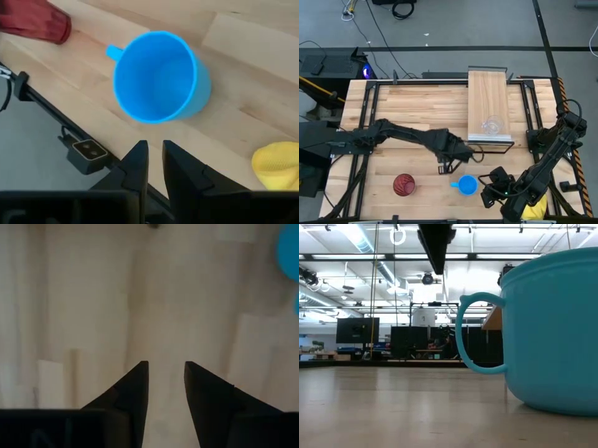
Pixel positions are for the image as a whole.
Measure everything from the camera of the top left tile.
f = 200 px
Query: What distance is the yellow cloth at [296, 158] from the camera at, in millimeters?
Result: 210 mm.
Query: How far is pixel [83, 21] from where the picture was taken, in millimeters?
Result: 352 mm.
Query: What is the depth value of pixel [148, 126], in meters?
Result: 0.296 m.
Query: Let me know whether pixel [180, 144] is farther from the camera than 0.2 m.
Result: Yes.
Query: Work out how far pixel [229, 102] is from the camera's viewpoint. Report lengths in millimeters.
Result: 247 mm.
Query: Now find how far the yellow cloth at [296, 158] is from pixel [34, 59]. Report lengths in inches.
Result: 18.6 in.
